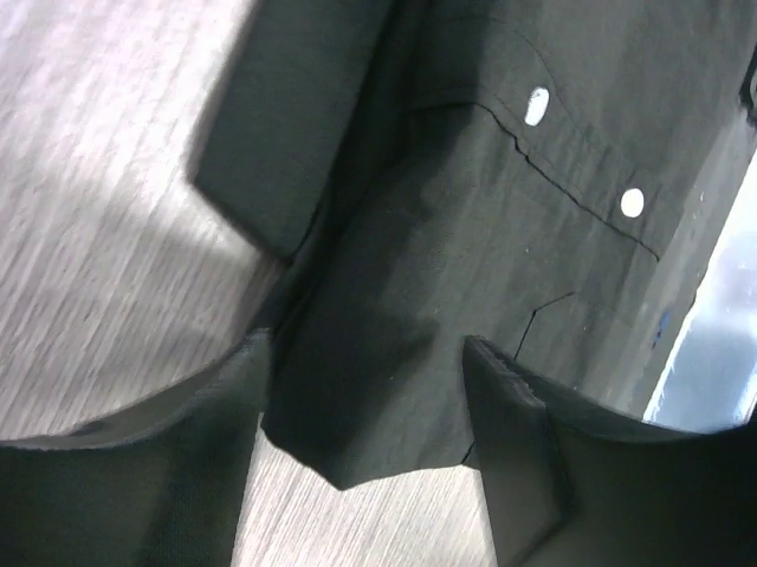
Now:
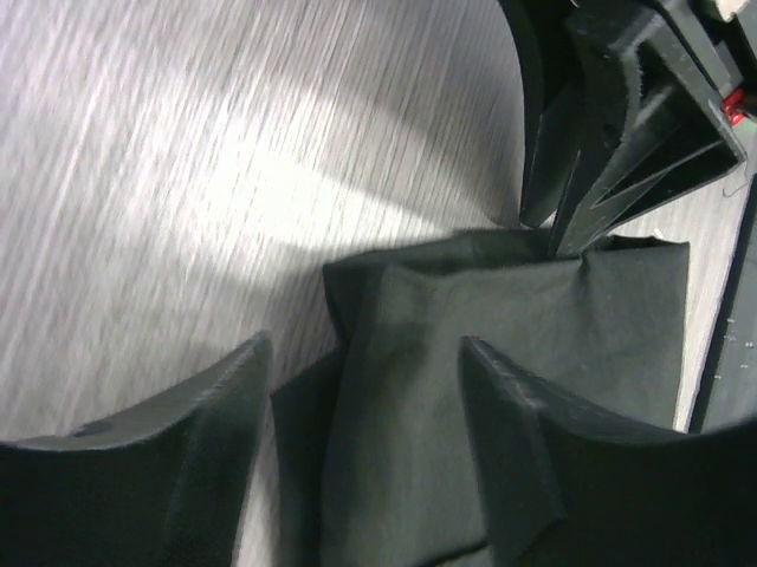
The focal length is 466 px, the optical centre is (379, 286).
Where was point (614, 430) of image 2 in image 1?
on the gripper
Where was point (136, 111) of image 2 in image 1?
out of view
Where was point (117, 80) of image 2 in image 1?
out of view
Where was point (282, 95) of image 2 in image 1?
out of view
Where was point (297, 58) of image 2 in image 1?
out of view
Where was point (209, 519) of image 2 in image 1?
on the gripper
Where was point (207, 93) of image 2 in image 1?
out of view
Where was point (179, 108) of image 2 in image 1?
out of view
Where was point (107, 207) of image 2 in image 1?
out of view
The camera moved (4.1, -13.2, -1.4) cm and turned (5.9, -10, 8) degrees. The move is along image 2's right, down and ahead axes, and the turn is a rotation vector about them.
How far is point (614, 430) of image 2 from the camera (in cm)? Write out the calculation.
Same point in image 1: it moves with the camera, so can't triangulate
Estimated depth ≈ 7.2 cm
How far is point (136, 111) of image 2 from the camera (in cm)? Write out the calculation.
Same point in image 1: out of view, so can't triangulate
Estimated depth ≈ 15.4 cm
